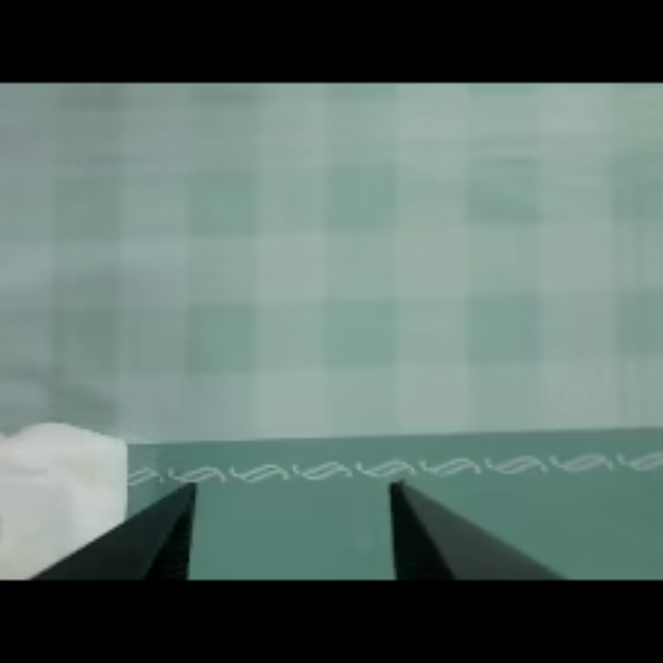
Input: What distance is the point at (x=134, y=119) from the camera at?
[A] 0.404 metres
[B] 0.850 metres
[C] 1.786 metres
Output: A
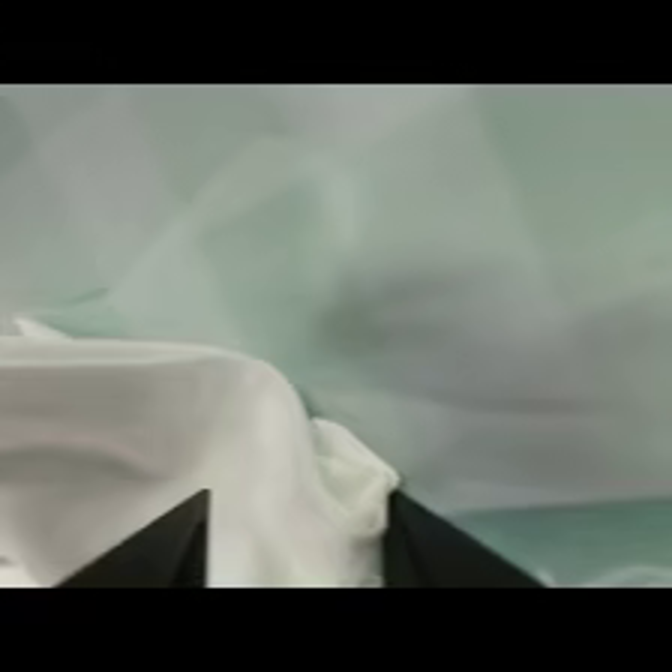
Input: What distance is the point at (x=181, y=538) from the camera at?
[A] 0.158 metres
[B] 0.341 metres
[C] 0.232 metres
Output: A
